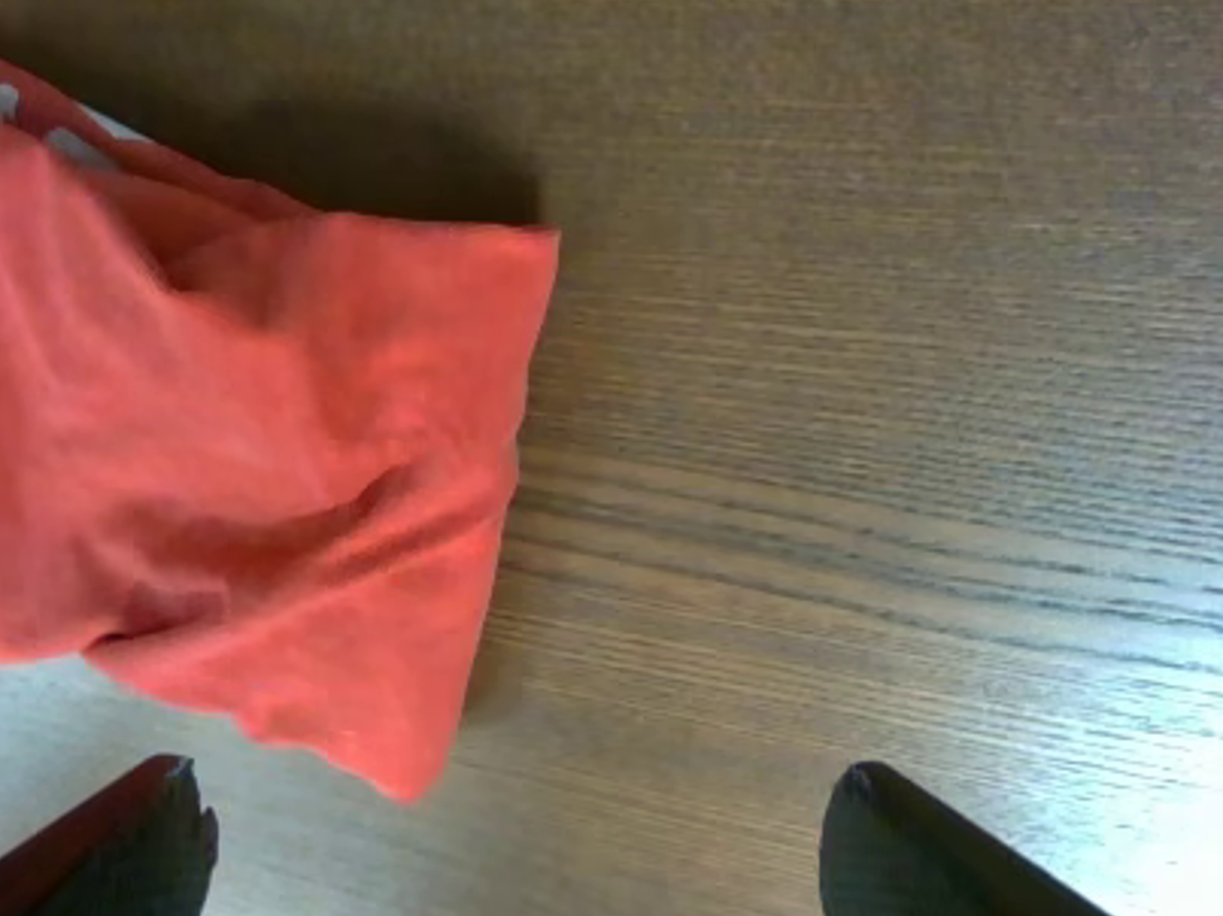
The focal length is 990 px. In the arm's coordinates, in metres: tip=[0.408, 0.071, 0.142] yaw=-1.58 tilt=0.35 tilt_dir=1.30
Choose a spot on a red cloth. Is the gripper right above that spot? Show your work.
Red cloth: pixel (141, 386)
Where the gripper would land: (734, 398)
Offset right in the picture ~ -0.123 m
Offset up in the picture ~ 0.005 m
Picture right, in the arm's axes = (cos(yaw), sin(yaw)) = (cos(-1.58), sin(-1.58)) = (-0.009, -1.000)
Picture up, in the arm's axes = (-sin(yaw), cos(yaw)) = (1.000, -0.009)
Move = offset right * picture right + offset up * picture up = -0.123 * (-0.009, -1.000) + 0.005 * (1.000, -0.009) = (0.006, 0.123) m
New position = tip + move = (0.408, 0.071) + (0.006, 0.123) = (0.414, 0.194) m
Length of the move = sqrt(0.006**2 + 0.123**2) = 0.123 m
Lined up (within 0.02 m)? 0.123 >= 0.02, so no
